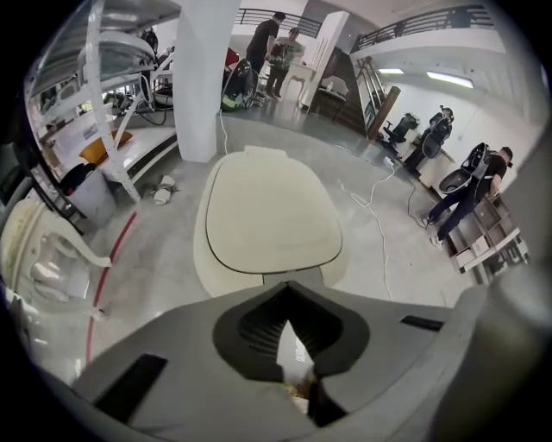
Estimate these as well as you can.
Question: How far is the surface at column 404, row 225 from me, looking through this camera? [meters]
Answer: About 0.94 metres

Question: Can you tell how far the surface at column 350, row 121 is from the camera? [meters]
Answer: About 2.06 metres

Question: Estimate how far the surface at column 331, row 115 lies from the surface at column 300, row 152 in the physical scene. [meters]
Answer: About 2.03 metres

